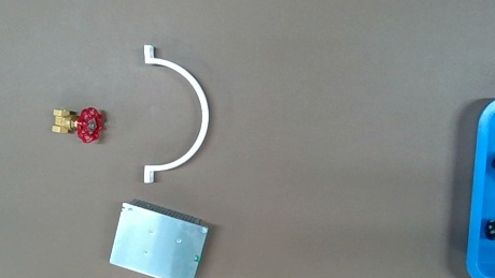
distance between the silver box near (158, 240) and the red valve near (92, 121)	0.199 metres.
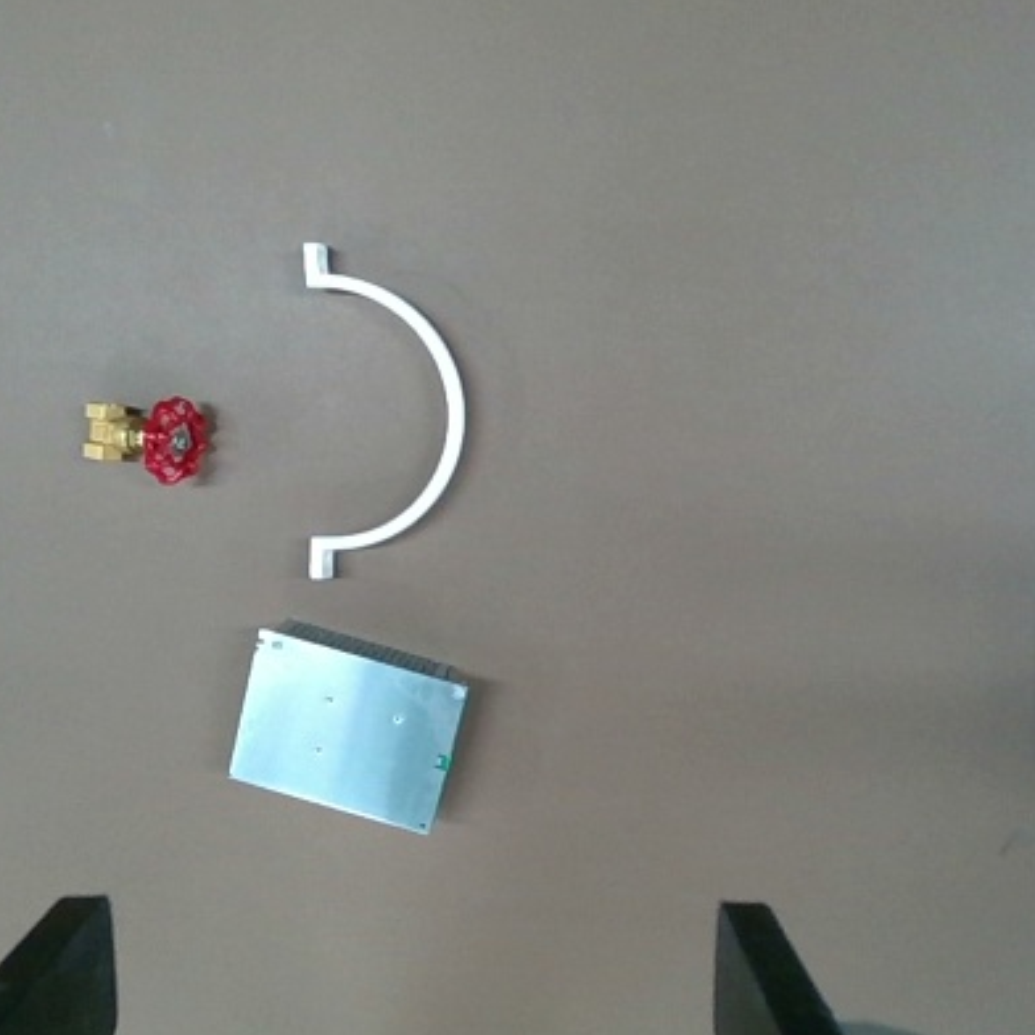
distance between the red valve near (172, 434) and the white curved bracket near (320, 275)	0.128 metres.
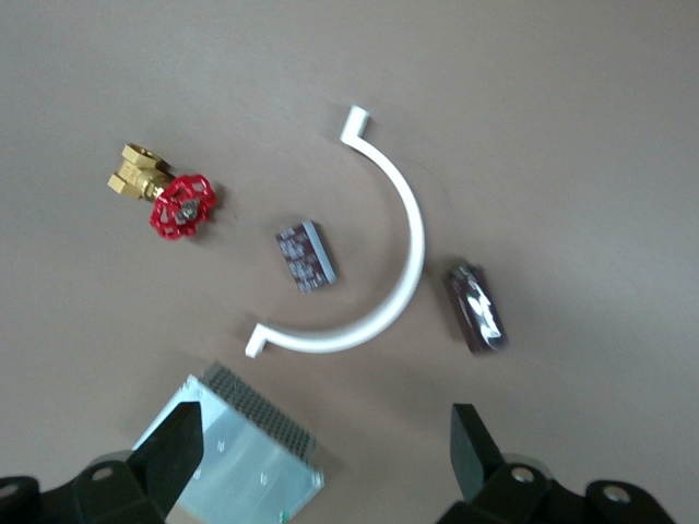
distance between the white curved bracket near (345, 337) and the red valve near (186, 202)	0.150 metres.
